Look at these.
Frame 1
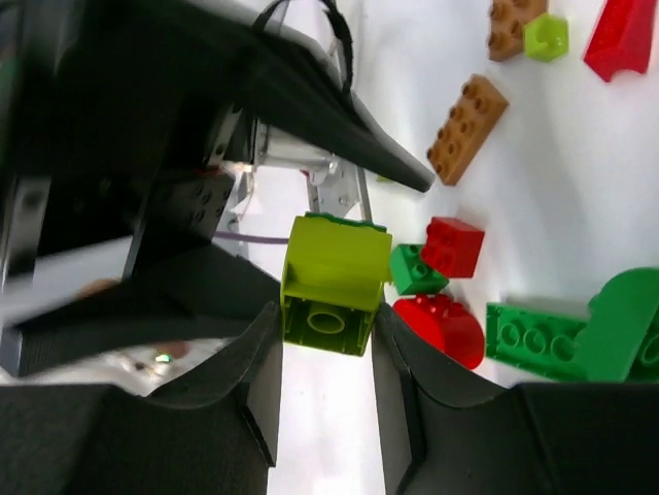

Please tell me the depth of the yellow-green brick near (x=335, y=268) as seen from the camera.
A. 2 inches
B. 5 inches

B. 5 inches

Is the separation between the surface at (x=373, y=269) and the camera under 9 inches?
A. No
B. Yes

B. Yes

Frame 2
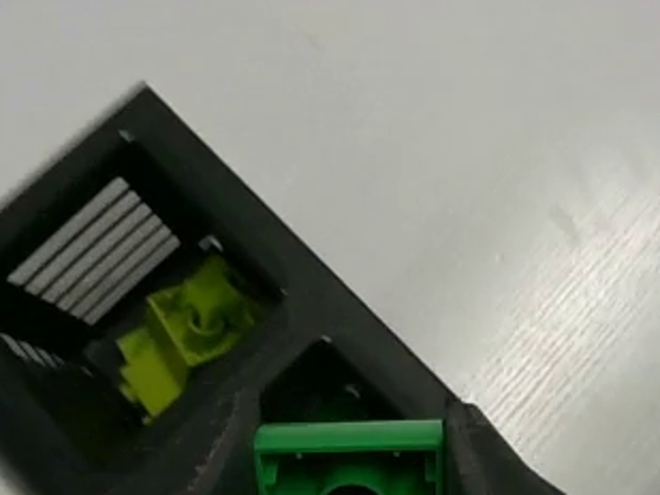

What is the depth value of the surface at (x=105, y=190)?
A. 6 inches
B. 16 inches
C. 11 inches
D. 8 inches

C. 11 inches

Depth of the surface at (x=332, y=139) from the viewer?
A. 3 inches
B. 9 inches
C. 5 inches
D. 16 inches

D. 16 inches

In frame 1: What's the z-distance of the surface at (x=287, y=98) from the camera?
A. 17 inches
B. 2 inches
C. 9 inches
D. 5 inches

D. 5 inches

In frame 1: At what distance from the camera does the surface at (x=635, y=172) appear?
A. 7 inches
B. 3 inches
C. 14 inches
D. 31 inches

A. 7 inches

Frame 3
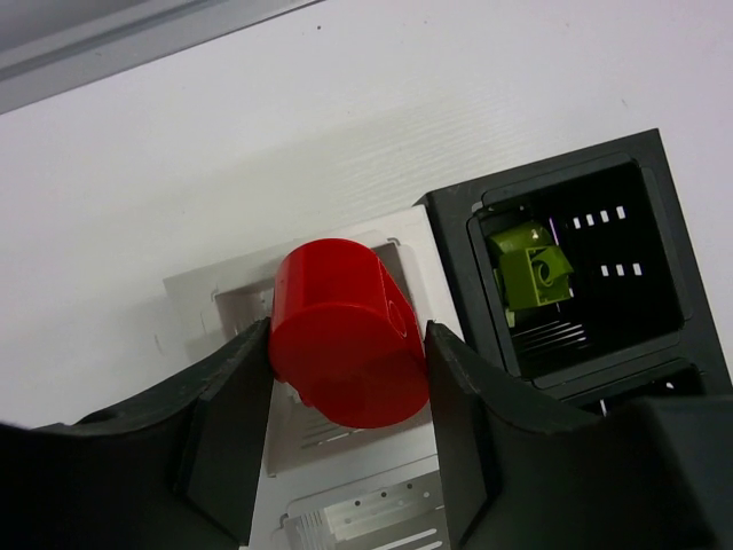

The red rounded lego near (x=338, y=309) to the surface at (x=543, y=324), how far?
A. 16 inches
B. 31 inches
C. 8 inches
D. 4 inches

C. 8 inches

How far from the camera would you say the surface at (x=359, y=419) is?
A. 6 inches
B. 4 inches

A. 6 inches

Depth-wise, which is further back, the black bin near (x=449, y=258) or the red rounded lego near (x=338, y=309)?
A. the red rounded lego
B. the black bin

B. the black bin

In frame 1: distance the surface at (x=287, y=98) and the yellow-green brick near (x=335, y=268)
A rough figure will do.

2 inches

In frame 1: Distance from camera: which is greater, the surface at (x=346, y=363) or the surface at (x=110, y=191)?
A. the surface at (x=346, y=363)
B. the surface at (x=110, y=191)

A. the surface at (x=346, y=363)

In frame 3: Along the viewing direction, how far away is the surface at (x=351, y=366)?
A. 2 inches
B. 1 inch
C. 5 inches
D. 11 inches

C. 5 inches

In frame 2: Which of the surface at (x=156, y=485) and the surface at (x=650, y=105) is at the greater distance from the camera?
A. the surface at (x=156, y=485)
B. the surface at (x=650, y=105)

B. the surface at (x=650, y=105)

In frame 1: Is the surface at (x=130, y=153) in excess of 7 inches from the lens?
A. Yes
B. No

B. No

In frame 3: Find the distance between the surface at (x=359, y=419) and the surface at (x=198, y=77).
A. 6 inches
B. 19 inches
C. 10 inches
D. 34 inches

C. 10 inches

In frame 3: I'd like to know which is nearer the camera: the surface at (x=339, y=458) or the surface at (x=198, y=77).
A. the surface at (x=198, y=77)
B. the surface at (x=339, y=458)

B. the surface at (x=339, y=458)

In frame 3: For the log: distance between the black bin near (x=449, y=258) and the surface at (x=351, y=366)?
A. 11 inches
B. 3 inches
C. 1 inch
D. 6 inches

B. 3 inches

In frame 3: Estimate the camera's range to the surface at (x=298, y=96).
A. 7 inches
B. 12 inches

B. 12 inches

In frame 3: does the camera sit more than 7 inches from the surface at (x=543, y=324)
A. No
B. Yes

B. Yes

